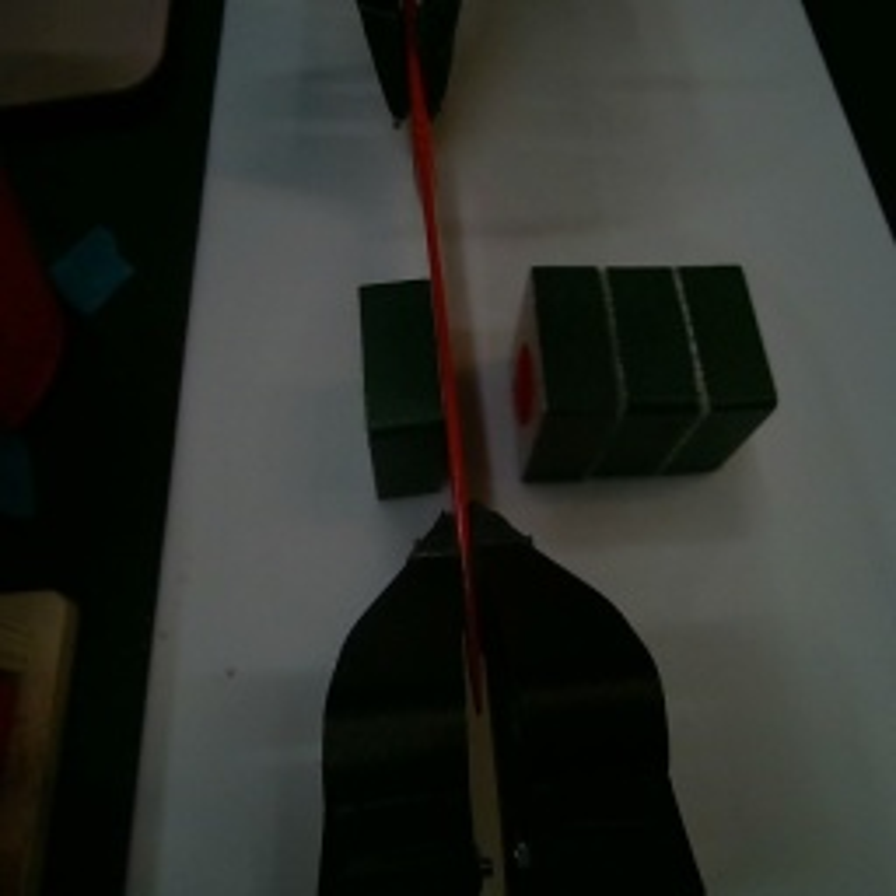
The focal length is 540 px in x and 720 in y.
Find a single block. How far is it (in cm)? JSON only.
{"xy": [414, 386], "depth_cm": 14.6}
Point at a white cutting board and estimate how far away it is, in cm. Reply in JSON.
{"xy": [281, 211], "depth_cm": 21.4}
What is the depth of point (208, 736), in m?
0.155
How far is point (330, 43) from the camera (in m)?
0.244
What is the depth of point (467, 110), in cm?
23.2
